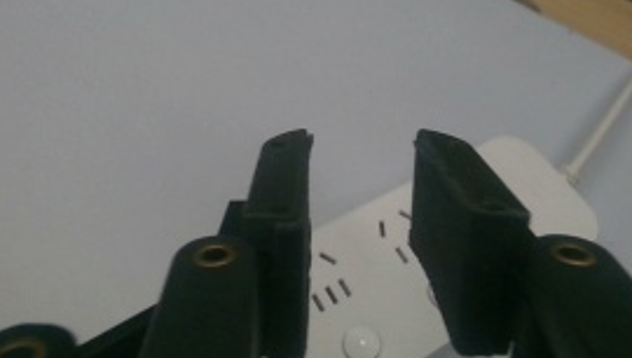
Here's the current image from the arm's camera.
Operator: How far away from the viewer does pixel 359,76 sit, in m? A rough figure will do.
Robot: 0.31 metres.
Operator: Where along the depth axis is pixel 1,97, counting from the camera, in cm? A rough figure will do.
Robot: 28 centimetres.
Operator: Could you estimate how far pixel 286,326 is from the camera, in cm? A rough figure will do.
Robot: 8 centimetres.
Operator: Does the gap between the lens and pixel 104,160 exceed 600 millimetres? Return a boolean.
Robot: False
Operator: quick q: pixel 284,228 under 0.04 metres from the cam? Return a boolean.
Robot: False
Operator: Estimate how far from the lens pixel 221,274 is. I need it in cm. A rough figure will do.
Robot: 7 centimetres.
